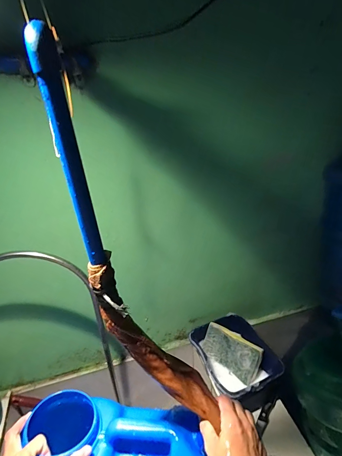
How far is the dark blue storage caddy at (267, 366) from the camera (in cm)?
73.0
